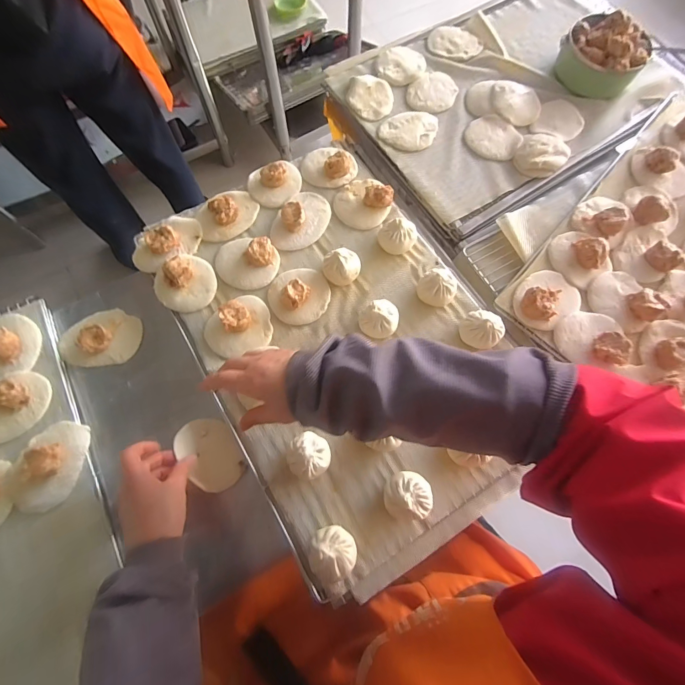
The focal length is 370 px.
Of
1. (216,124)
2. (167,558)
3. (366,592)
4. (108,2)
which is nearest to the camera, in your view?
(167,558)

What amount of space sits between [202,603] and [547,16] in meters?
1.21

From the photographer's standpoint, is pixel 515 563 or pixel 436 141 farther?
pixel 436 141

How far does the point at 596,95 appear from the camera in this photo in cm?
68.2

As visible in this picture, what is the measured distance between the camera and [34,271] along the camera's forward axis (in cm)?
133.7

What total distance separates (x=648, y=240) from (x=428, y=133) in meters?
0.39

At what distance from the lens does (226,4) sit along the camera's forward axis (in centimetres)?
151.7

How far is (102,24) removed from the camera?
0.75m

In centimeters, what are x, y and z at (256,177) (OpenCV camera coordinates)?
(-14.5, -27.7, 61.4)

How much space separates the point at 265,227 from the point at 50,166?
68.8cm

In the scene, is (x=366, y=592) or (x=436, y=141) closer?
(x=366, y=592)

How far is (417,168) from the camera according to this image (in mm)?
620

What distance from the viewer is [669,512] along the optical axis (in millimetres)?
203

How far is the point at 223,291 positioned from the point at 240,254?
6.4 centimetres

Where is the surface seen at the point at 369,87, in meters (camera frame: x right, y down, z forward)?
(0.049, -0.460, 0.658)

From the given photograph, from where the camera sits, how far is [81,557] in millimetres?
476

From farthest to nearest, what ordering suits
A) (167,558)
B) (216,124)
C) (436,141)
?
1. (216,124)
2. (436,141)
3. (167,558)

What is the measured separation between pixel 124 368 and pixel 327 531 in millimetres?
379

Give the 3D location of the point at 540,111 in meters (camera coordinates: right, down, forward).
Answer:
(0.365, -0.424, 0.671)

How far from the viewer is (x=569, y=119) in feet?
2.19

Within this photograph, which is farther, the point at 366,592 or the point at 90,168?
the point at 90,168

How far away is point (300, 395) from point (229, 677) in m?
0.42

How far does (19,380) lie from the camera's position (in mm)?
495
